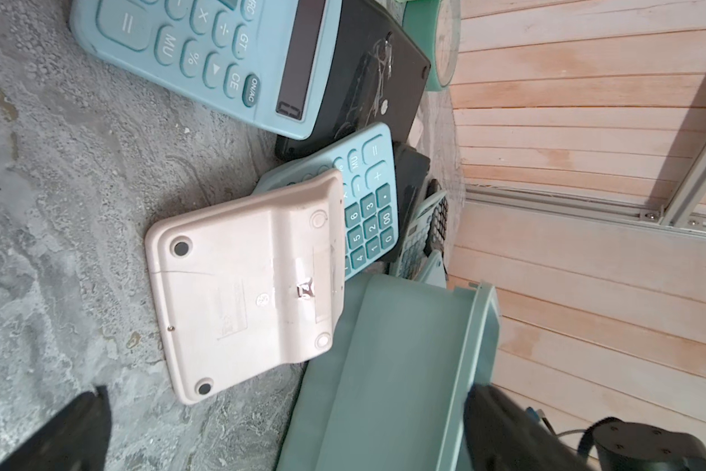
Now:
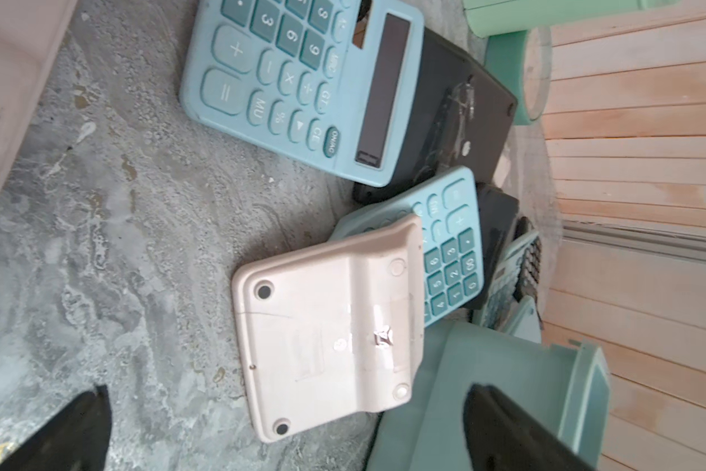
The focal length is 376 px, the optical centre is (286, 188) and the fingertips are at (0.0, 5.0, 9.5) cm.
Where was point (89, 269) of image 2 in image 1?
out of view
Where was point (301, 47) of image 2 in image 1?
out of view
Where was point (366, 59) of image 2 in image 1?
[287, 4]
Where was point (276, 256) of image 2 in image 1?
[194, 211]
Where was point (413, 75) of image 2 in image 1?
[333, 27]
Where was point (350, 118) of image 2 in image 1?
[270, 66]
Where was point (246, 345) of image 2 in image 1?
[163, 306]
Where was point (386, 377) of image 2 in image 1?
[308, 329]
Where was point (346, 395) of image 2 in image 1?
[269, 349]
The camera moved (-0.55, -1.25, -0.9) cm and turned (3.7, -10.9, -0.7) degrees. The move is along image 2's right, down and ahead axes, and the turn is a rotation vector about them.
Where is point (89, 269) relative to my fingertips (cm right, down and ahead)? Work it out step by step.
In image 1: out of view, so can't triangulate
Estimated depth ≈ 16.7 cm
Right of the camera ≈ -8.8 cm
Down from the camera ≈ 3.3 cm
Offset = (right, down, depth) − fingertips = (-8.8, 3.3, 16.7) − (0.0, 5.0, 9.5) = (-8.8, -1.7, 7.2) cm
Between the fingers? no
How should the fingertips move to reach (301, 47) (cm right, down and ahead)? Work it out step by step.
In image 1: out of view, so can't triangulate
Estimated depth ≈ 21.3 cm
Right of the camera ≈ 0.9 cm
Down from the camera ≈ -7.4 cm
Offset = (right, down, depth) − fingertips = (0.9, -7.4, 21.3) − (0.0, 5.0, 9.5) = (0.9, -12.4, 11.8) cm
Between the fingers? no
